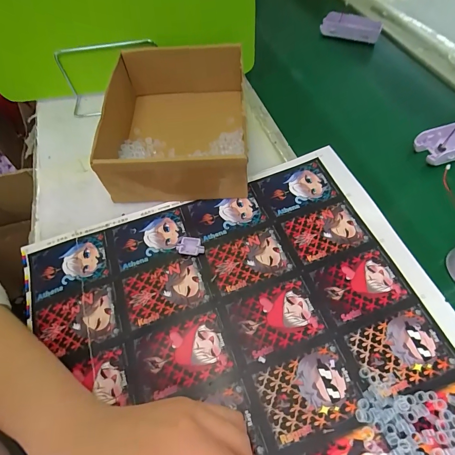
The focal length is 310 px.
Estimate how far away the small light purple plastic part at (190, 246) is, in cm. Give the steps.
Opposite edges: (176, 246), (204, 249)
True size ≈ 3.2 cm
Apparent size = √((204 - 176)² + (249 - 246)²) = 28 px
Depth = focal length · true size / apparent size = 310 · 3.2 / 28 = 35.4 cm
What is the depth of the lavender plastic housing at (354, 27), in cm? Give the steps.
Opposite edges: (321, 22), (380, 32)
True size ≈ 11.8 cm
Apparent size = √((380 - 321)² + (32 - 22)²) = 60 px
Depth = focal length · true size / apparent size = 310 · 11.8 / 60 = 61.0 cm
